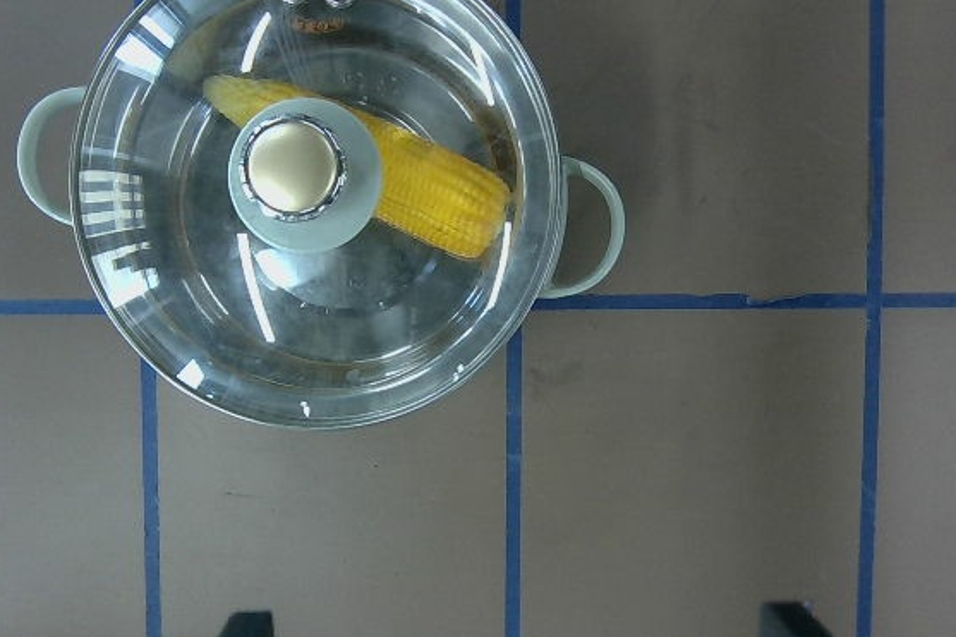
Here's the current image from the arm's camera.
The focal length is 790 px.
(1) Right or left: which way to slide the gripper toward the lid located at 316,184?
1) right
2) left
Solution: 2
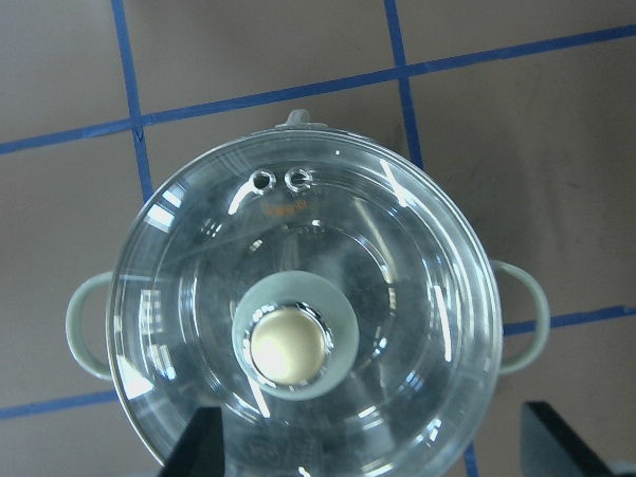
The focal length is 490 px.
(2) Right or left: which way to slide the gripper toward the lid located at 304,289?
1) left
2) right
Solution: 1
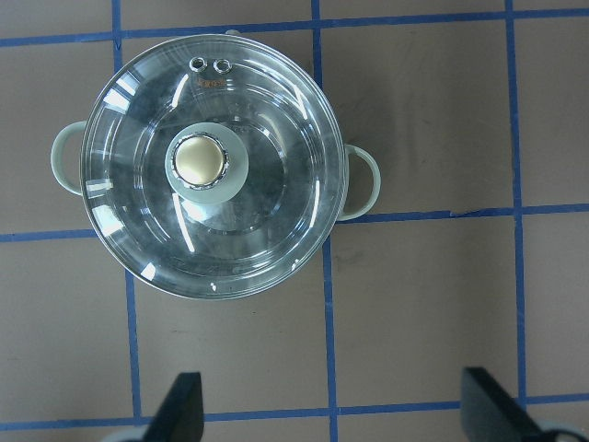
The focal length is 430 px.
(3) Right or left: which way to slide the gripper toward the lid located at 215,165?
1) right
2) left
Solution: 2
